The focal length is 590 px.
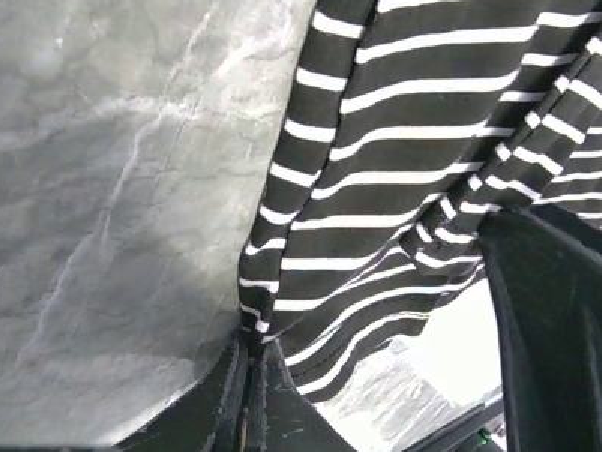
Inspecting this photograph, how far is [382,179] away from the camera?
13.9 centimetres

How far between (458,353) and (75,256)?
25.3 centimetres

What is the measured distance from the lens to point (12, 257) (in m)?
0.088

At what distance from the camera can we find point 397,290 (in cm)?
17.8

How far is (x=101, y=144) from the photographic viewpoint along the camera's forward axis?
88mm

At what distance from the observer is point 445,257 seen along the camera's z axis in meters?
0.175

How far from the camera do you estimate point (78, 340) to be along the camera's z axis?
10.8 cm

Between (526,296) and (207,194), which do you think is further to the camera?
(526,296)

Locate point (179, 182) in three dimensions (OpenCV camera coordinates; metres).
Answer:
(-0.021, -0.007, 0.103)

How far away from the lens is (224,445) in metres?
0.078

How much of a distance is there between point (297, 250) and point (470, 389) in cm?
29.7

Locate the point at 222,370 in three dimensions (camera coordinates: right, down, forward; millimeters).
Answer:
(-15, 28, 113)

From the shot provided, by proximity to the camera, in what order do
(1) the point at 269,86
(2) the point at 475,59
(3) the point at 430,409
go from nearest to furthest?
(1) the point at 269,86 < (2) the point at 475,59 < (3) the point at 430,409

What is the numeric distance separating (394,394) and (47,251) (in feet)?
0.702

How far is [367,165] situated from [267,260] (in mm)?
30

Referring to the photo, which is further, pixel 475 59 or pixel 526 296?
pixel 526 296

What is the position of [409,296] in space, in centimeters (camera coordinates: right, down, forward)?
(3.4, 2.3, 18.6)

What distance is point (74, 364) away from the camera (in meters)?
0.111

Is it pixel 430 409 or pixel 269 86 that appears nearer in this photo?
pixel 269 86

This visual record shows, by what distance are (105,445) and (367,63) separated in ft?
0.347

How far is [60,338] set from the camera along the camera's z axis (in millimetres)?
104

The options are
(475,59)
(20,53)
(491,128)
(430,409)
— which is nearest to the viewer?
(20,53)

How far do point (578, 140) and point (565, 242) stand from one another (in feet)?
0.120
